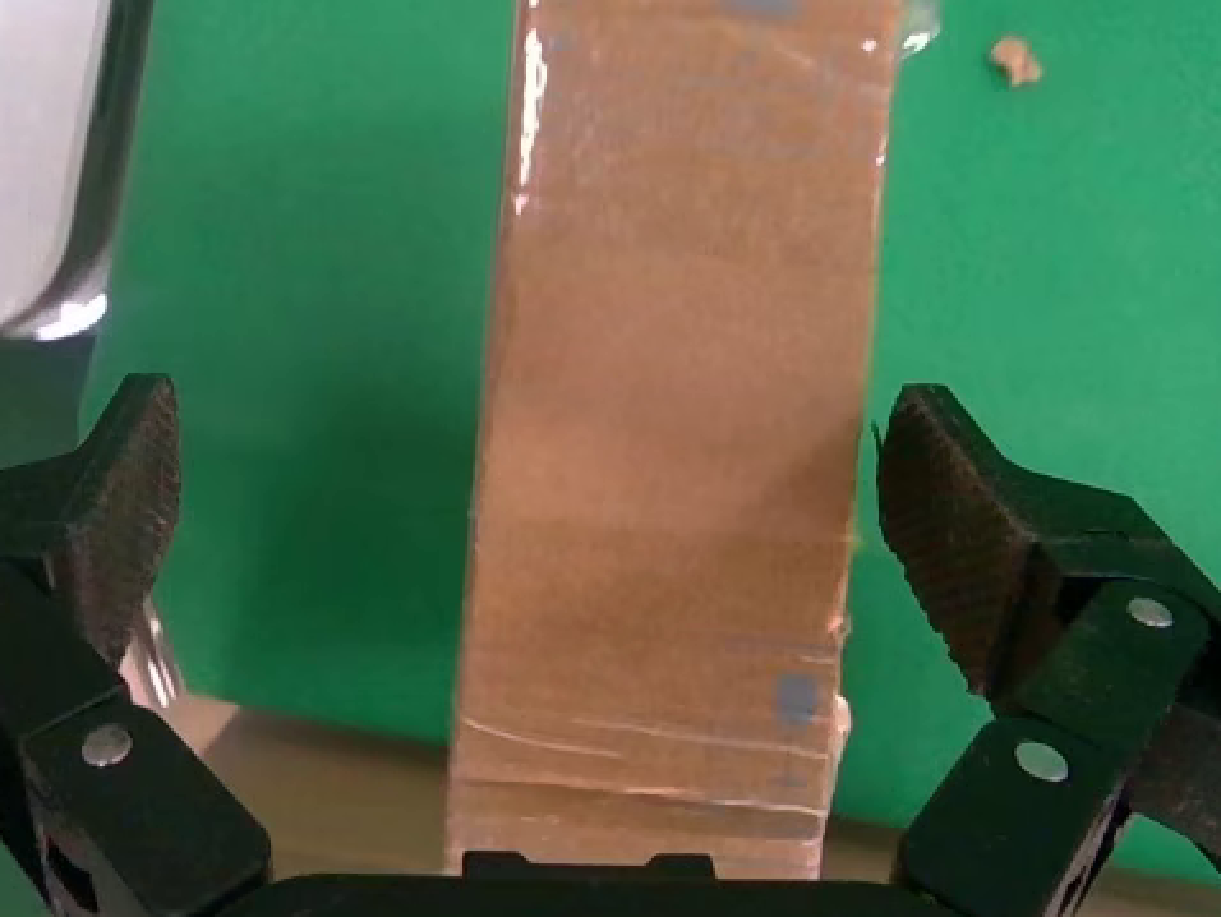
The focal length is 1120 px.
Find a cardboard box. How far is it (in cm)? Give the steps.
Position in the image: (652, 719)
Edge pixels: (497, 288), (868, 320)
Size in the image = √((868 - 497)² + (320 - 288)²) = 372 px
Real size ≈ 4.4 cm
Depth = focal length · real size / size in the image = 1120 · 4.4 / 372 = 13.2 cm
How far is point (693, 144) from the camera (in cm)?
13.2
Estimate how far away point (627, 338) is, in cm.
13.4
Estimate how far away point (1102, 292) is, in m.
0.369
